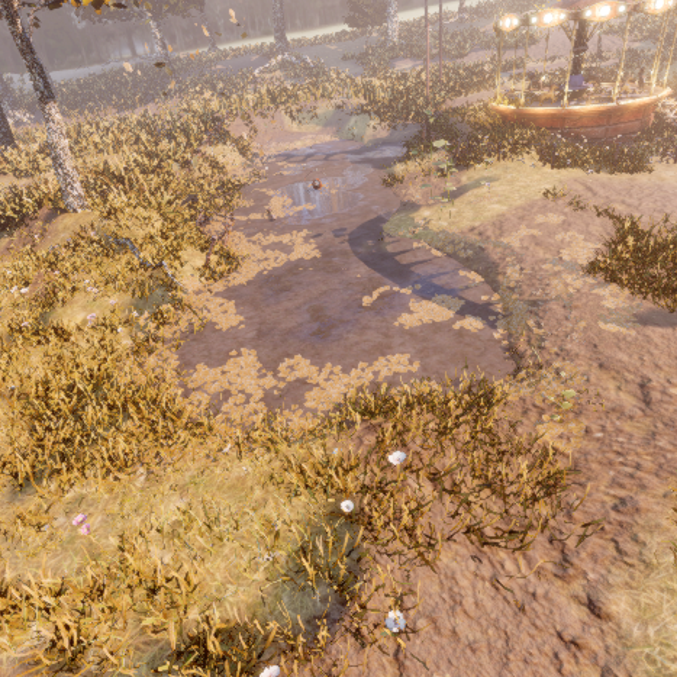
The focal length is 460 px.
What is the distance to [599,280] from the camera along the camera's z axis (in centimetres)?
1008

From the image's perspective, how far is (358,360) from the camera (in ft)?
31.1

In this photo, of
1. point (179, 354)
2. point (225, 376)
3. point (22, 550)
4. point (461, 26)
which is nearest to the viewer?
point (22, 550)

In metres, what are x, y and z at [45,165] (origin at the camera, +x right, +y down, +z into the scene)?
(-15.34, -9.09, 23.33)

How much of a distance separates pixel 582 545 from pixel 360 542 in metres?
2.52

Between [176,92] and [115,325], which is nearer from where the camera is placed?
[115,325]

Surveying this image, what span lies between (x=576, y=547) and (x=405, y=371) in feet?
13.7

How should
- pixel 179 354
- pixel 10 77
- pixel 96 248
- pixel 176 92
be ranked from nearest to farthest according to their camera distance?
pixel 179 354 → pixel 96 248 → pixel 176 92 → pixel 10 77

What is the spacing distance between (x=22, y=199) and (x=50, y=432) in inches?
515

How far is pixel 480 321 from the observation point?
10168mm

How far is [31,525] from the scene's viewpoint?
6661 millimetres

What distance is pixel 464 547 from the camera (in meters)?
5.55

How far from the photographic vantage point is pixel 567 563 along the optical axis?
538 centimetres

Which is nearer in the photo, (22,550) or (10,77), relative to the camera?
(22,550)

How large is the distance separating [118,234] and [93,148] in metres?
14.4

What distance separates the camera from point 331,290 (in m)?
12.1

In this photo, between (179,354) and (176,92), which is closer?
(179,354)

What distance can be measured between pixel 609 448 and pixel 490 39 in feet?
156

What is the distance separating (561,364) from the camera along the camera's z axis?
27.1ft

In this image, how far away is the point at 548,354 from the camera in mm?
8572

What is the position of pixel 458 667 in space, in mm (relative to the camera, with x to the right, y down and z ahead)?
(1135, 3097, 4662)

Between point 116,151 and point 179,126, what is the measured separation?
4.18 m

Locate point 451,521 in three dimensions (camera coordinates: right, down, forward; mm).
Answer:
(1355, 2173, 5793)
